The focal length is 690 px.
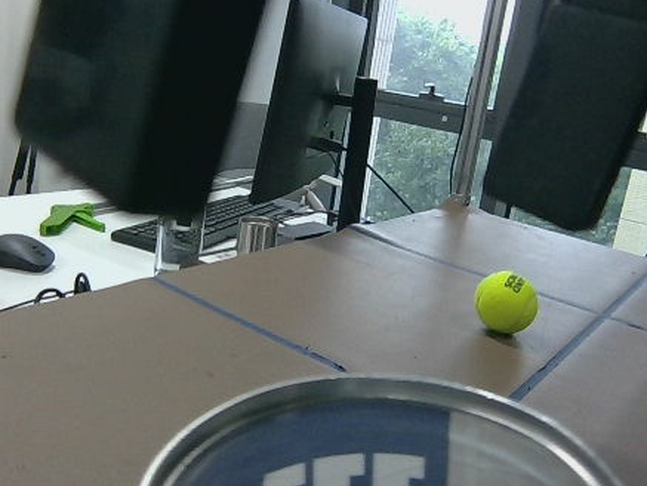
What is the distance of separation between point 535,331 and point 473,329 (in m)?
0.080

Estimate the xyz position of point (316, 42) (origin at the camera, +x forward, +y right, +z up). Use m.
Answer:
(1.090, -0.012, 0.321)

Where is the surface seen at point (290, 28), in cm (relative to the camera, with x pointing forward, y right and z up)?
(97.8, -4.7, 30.7)

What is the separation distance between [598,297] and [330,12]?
61.4cm

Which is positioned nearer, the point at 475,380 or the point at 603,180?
the point at 603,180

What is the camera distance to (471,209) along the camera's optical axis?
4.653 ft

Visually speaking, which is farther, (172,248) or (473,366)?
(172,248)

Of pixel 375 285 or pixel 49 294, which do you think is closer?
pixel 49 294

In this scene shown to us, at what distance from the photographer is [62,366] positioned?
1.818 feet

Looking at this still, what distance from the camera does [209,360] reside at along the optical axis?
0.603 meters

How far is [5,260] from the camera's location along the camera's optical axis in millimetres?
1013

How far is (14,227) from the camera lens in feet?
3.922

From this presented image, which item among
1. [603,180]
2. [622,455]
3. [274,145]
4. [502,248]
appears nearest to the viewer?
[603,180]

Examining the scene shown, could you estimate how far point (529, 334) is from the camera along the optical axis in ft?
2.564

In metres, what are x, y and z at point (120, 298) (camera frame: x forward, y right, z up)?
(0.702, -0.206, -0.056)

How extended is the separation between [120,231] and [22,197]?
0.292 metres

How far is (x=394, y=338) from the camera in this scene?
71.1 centimetres

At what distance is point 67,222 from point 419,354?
31.77 inches

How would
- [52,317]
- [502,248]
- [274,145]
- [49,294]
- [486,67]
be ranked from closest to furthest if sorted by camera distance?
[52,317]
[49,294]
[274,145]
[502,248]
[486,67]

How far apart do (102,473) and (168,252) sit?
63.2 centimetres

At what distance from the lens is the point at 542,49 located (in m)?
0.180

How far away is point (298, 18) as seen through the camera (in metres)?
0.981

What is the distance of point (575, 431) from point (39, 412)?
0.418 m
